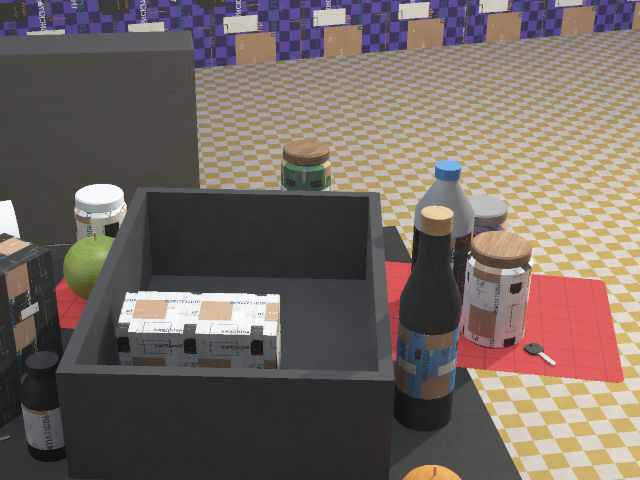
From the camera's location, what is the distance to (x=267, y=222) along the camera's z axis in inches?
49.11

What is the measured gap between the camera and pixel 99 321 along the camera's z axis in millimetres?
995

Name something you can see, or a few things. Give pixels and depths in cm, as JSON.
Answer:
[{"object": "box", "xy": [199, 330], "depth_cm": 100.3}, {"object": "bottle", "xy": [428, 330], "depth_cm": 95.9}]

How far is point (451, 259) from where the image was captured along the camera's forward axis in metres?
1.16

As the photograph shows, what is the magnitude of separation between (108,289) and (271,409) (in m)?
0.24

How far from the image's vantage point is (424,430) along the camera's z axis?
101.3 centimetres

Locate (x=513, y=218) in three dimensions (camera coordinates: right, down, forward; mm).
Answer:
(566, -63, 2937)

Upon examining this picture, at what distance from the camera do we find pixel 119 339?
1006mm

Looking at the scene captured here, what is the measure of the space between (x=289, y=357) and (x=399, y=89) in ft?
9.68

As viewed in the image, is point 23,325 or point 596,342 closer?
point 23,325

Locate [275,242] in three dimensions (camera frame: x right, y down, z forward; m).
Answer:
(-0.056, 0.003, 1.260)

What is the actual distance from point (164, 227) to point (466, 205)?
0.38 metres

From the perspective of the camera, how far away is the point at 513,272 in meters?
1.10

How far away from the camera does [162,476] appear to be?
0.94 m

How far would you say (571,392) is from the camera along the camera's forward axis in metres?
2.17

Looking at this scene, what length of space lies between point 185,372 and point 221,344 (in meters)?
0.12

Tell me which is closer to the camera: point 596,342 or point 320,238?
point 596,342
